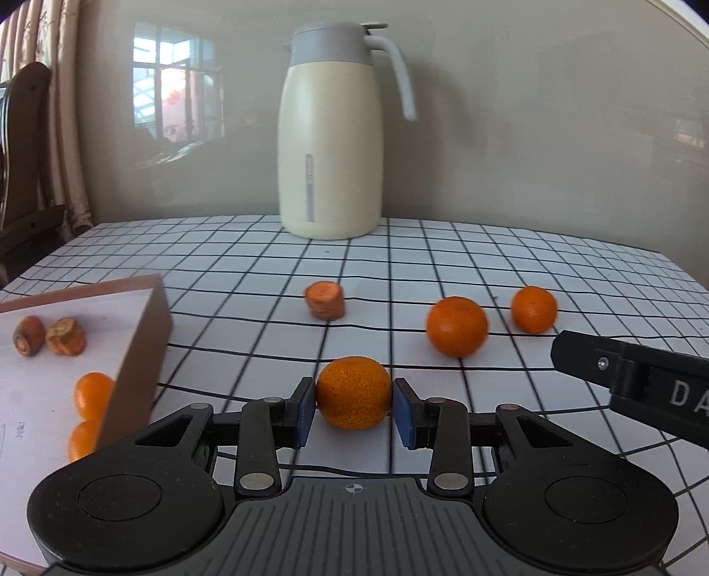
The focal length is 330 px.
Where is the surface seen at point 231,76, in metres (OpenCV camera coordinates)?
(-0.194, -0.365, 0.407)

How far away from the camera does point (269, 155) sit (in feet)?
1.55

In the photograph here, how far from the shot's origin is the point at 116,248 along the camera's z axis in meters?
0.39

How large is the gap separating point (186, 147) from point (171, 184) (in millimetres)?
75

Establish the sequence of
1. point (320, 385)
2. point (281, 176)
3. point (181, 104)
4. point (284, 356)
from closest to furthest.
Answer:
point (320, 385), point (284, 356), point (281, 176), point (181, 104)

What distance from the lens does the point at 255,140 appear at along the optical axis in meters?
0.46

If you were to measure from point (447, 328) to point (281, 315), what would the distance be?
128mm

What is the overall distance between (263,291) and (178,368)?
111 millimetres

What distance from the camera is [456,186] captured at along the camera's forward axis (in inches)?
18.59

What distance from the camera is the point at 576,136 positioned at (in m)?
0.40

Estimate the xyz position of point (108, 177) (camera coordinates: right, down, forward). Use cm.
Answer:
(-49.7, -26.1, 49.7)

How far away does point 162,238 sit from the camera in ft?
1.36

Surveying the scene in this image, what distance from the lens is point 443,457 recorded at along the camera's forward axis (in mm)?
70

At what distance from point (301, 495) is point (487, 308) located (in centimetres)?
24.8

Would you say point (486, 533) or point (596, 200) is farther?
point (596, 200)

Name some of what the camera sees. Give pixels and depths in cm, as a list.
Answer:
- box (137, 350): 15.7 cm
- thermos (330, 146): 33.4 cm

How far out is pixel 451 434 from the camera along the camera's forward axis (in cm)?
8.0

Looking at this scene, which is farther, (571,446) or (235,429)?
(235,429)
